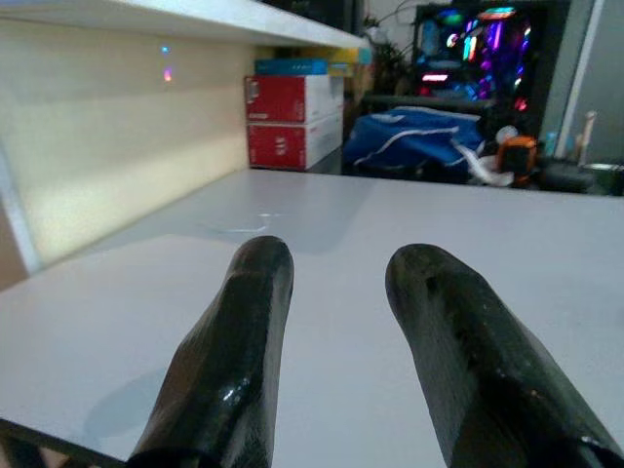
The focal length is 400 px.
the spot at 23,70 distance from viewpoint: 415mm.
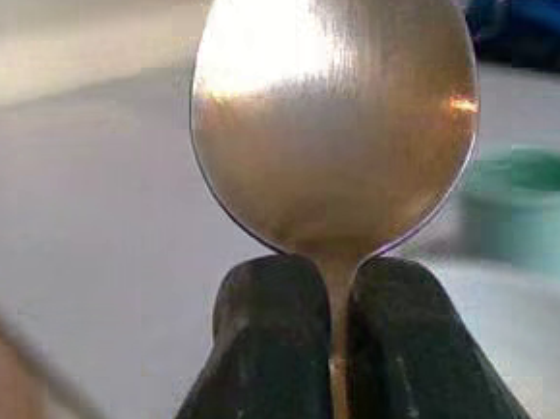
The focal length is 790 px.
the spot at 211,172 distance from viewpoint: 124mm.
